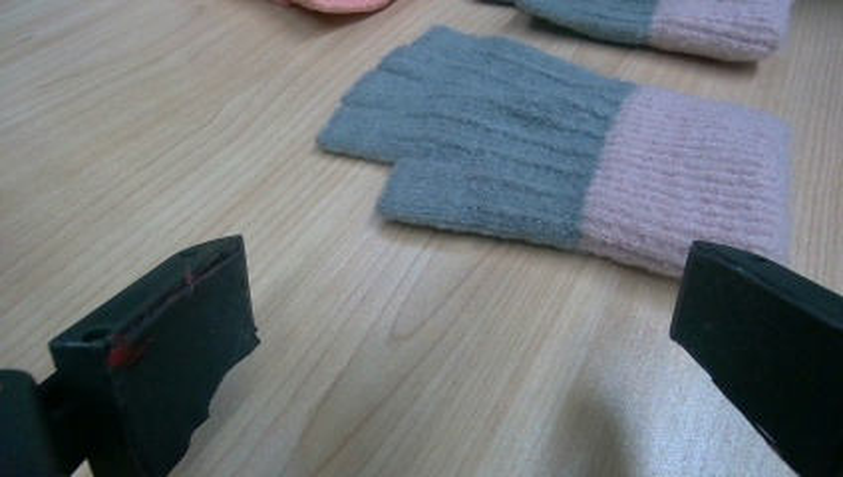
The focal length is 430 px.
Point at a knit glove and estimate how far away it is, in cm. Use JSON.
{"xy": [563, 158], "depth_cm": 14.7}
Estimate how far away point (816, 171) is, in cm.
15.5
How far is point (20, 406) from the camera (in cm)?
5.0
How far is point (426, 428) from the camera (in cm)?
10.7
